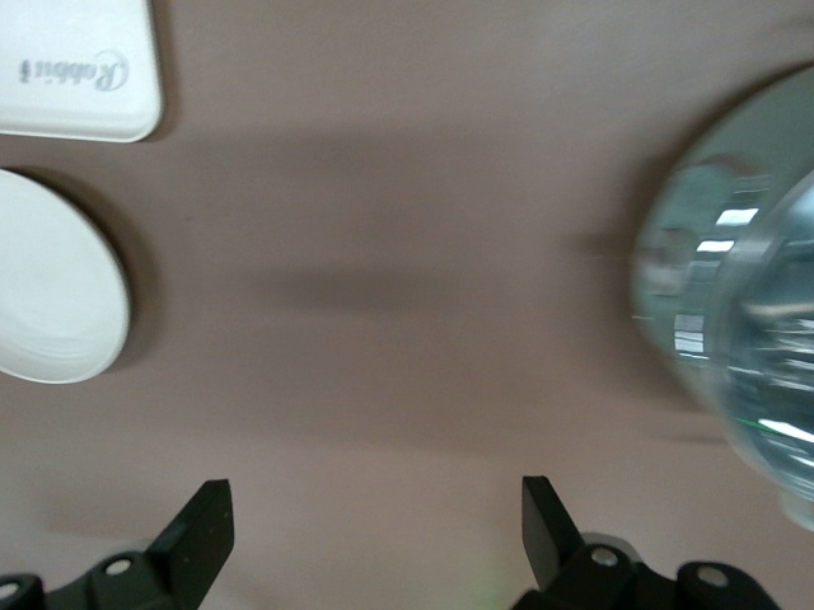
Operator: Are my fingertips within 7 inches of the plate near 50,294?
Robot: no
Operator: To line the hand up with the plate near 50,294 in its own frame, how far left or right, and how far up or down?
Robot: 12.4 inches to the left; 1.5 inches up
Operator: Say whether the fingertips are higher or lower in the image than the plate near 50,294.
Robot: lower
